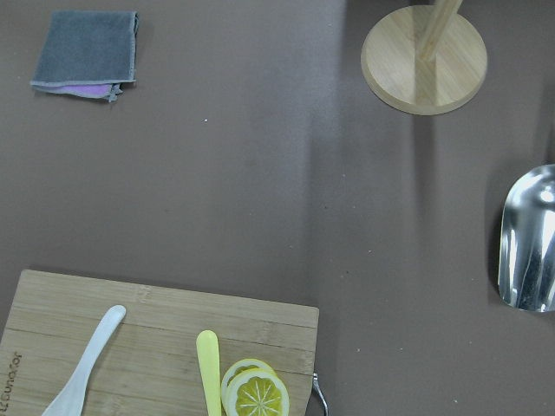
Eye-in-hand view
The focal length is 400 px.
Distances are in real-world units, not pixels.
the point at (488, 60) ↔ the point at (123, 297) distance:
509 mm
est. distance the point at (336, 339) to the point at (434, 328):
101 mm
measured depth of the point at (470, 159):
458 mm
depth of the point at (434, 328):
411 mm
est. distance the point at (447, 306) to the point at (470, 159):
170 mm
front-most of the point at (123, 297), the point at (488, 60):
the point at (123, 297)
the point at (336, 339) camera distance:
415 mm
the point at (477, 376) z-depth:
396 mm
